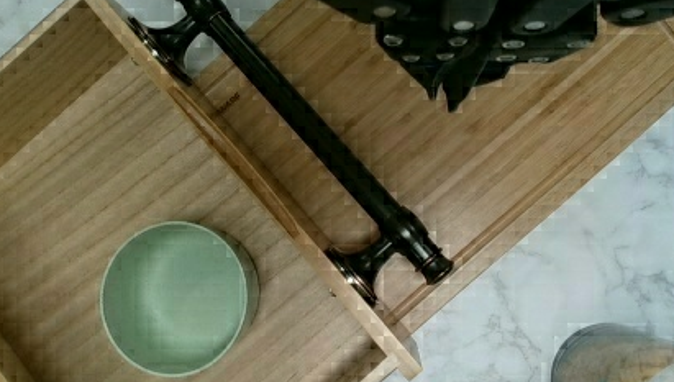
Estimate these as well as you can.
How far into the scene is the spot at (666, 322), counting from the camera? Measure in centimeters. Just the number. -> 40.7
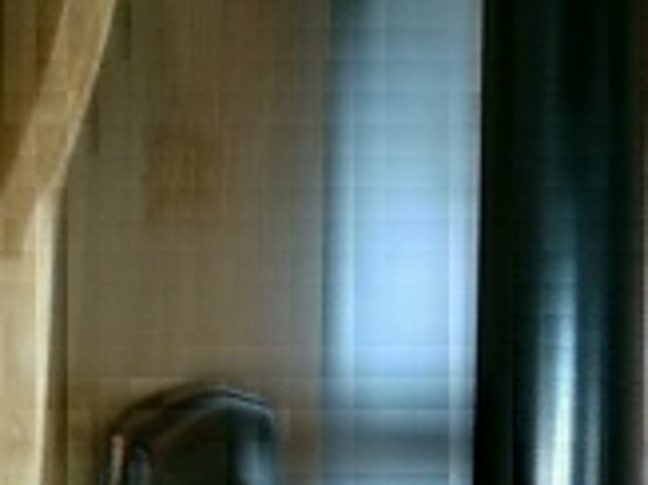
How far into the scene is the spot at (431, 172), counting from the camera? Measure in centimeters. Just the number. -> 22.8
